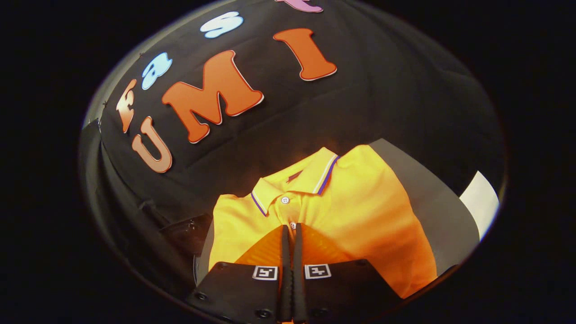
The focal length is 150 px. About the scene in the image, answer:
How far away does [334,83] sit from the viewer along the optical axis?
0.477m

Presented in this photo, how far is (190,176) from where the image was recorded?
64.4 centimetres

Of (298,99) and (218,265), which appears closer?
(218,265)

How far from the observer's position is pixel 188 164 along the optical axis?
60.2 cm

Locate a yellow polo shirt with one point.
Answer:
(360, 211)

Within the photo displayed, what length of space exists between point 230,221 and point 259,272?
0.140 m

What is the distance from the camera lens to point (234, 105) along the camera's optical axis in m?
0.483

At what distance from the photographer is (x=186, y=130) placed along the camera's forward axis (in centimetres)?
50.1

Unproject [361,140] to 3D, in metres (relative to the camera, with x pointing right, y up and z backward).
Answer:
(0.326, 0.151, -0.635)

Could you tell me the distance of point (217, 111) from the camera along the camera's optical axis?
19.00 inches

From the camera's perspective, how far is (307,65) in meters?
0.426

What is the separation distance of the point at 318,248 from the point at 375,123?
2.269 feet

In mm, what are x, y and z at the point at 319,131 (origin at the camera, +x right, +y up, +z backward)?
(113, 174, -592)

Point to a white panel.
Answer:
(480, 202)

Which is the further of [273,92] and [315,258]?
[273,92]

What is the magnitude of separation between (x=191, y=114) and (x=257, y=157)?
365 millimetres

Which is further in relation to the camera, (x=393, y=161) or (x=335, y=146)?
(x=335, y=146)

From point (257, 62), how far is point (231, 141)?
38.5 centimetres

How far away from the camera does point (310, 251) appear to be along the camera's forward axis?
3.72 inches
